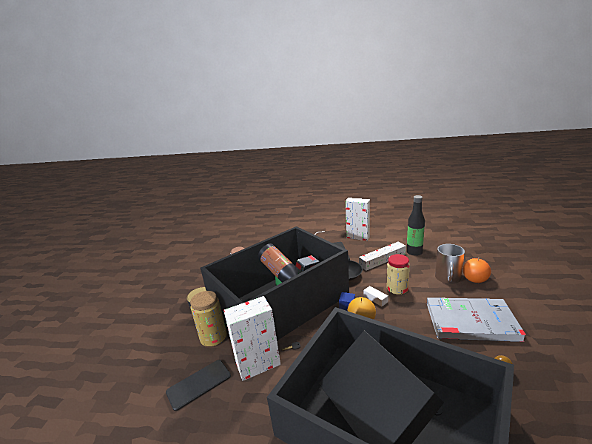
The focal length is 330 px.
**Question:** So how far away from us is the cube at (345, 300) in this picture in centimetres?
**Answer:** 101.9cm

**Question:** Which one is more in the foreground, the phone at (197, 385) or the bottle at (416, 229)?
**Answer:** The phone

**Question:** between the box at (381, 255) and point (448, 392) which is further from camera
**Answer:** The box at (381, 255)

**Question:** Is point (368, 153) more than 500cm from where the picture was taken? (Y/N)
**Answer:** N

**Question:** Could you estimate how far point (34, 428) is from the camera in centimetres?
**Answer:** 77.6cm

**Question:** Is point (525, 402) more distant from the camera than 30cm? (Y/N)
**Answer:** Y

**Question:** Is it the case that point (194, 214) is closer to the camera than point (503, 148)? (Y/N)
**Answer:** Y

